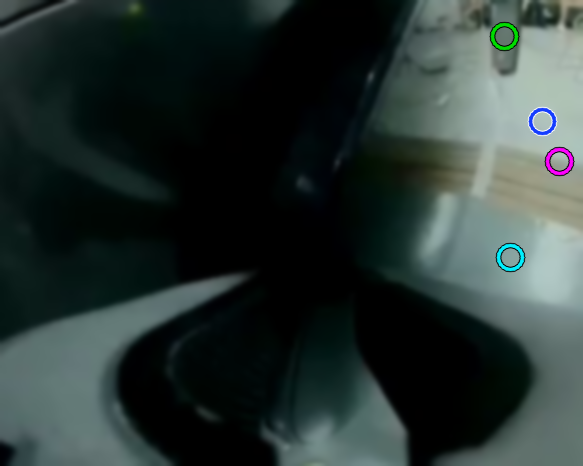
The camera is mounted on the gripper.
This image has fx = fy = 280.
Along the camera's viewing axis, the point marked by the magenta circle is 101 centimeters out.
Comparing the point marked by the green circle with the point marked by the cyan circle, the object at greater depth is the point marked by the green circle.
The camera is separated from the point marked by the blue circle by 124 centimeters.
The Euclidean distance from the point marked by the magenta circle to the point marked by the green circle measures 146 centimeters.
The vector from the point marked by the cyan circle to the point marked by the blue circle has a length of 118 centimeters.
